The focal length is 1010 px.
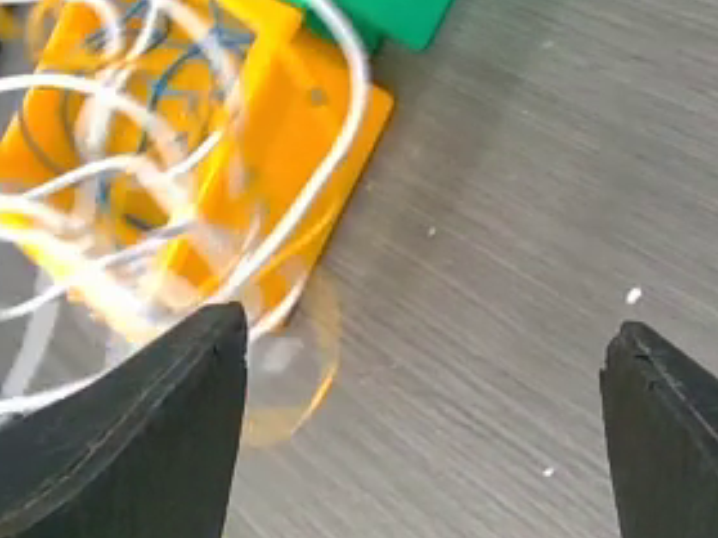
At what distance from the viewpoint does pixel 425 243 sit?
364 mm

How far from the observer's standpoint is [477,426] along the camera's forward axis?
0.339 metres

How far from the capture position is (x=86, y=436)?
0.097 metres

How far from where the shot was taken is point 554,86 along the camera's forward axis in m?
0.344

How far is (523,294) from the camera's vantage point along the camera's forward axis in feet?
1.107

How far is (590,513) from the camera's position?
31.1 centimetres

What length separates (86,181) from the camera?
0.428m

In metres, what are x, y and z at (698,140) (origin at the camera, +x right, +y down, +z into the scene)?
(0.108, -0.041, 0.310)

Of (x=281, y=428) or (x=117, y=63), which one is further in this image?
(x=117, y=63)

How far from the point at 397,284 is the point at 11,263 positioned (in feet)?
0.736

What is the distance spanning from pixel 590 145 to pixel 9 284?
0.984ft

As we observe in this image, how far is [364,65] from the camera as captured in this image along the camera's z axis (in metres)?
0.345

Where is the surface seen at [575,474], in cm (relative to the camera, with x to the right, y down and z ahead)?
(6.8, 6.5, 31.6)

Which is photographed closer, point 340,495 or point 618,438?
point 618,438

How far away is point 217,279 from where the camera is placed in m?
0.351

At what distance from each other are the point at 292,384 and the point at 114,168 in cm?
11.7

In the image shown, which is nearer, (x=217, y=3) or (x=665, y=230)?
(x=665, y=230)

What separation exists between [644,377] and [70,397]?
0.209 ft

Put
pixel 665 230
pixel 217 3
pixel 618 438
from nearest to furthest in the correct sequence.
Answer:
pixel 618 438
pixel 665 230
pixel 217 3

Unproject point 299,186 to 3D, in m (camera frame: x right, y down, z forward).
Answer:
(-0.020, -0.030, 0.361)

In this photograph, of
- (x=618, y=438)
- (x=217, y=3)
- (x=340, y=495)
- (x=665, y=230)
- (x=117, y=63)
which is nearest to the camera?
(x=618, y=438)

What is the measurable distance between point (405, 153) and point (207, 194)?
0.280 ft

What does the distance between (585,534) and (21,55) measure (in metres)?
0.380
